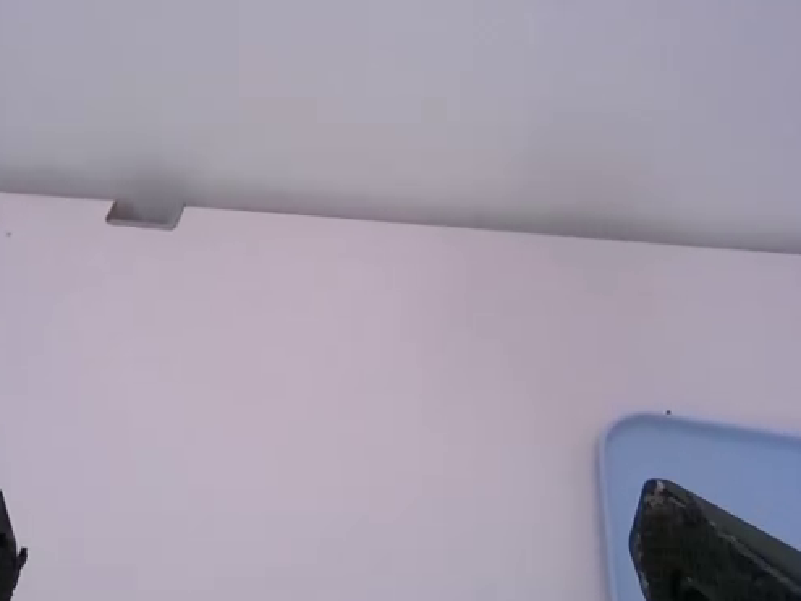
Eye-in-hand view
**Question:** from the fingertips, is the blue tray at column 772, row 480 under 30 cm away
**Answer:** no

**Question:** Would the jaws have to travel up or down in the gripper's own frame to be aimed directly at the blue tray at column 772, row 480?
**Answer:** down

